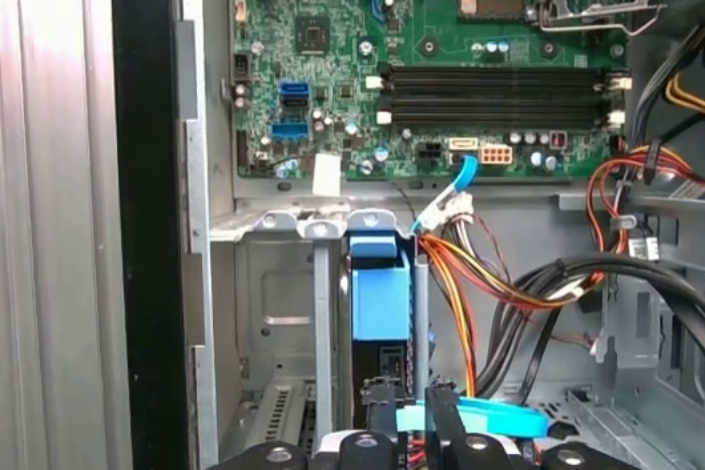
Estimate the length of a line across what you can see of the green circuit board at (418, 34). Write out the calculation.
Real size ≈ 24.2 cm
Endpoints: (234, 34), (621, 34)
Apparent size = 621 - 234 = 387 px
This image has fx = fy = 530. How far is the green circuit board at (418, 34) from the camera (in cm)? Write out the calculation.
Distance = focal length × real size / apparent size = 530 × 24.2 / 387 = 33.1 cm
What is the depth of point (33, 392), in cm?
34.8
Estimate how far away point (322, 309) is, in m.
0.197
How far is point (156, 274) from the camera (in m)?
0.172
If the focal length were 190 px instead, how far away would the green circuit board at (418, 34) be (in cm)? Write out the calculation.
Distance = focal length × real size / apparent size = 190 × 24.2 / 387 = 11.9 cm
